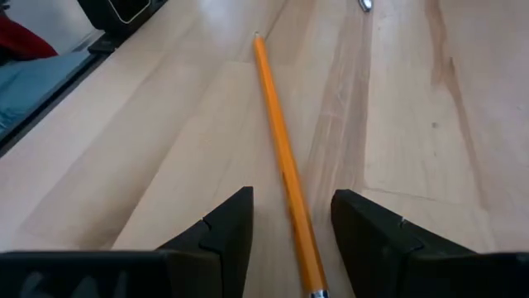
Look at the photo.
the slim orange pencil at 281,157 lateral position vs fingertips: 0.4 centimeters left
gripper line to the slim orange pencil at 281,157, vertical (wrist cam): 0.9 centimeters up
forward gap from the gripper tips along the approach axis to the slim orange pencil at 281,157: 1.9 centimeters
